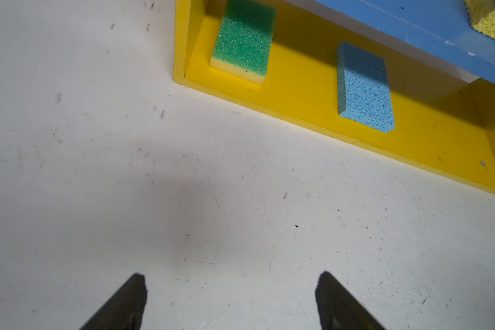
To be in line with the green sponge seen at (241, 54), the fingertips should slide 0.013 m to the right.
The gripper is lined up with the blue sponge seen at (364, 93) once it moves 0.183 m to the right and 0.026 m up.
The off-center distance of the yellow bottom board seen at (437, 139) from the gripper centerline is 0.311 m to the right.
Measured along the approach axis, the fingertips are short of the green sponge seen at (241, 54) by 0.216 m.
The distance between the lens and the blue sponge seen at (364, 93) is 0.298 m.
The along-axis distance from the fingertips to the yellow bottom board seen at (437, 139) works out to 0.241 m.
